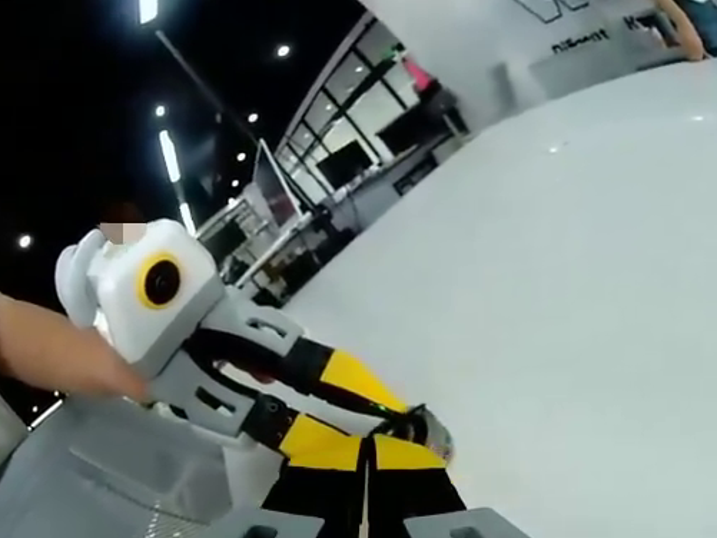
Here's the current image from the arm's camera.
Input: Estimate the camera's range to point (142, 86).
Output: 1.62 m
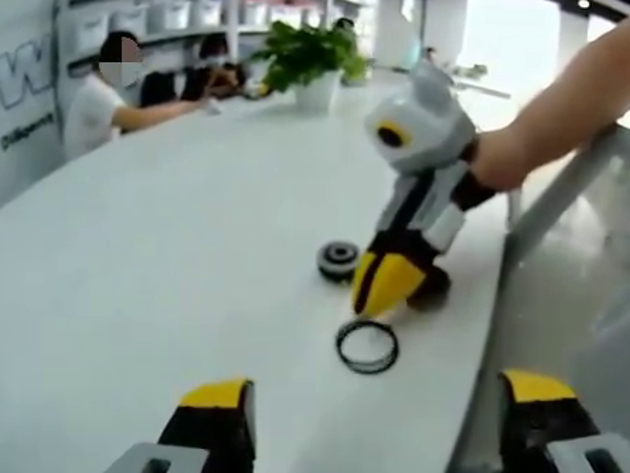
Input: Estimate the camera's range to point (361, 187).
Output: 0.42 m
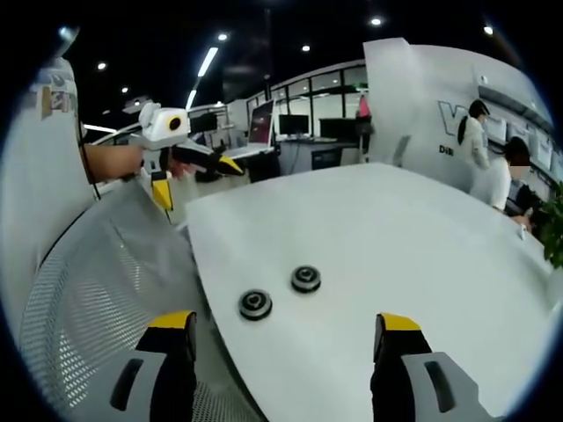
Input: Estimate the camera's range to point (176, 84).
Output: 2.52 m
